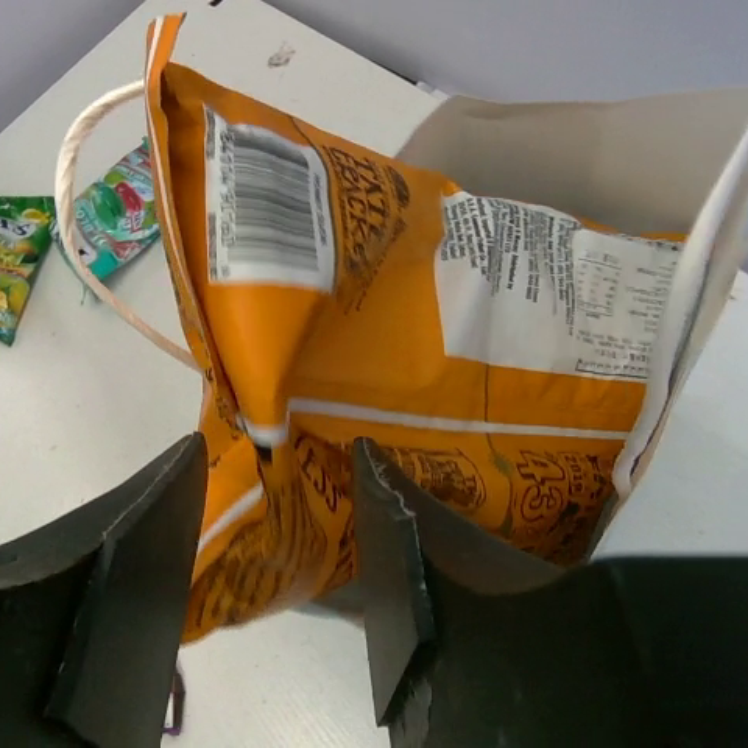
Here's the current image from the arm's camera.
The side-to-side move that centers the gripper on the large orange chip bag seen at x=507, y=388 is 0.075 metres to the right.
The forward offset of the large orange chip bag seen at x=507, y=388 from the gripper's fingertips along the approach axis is 0.048 metres.
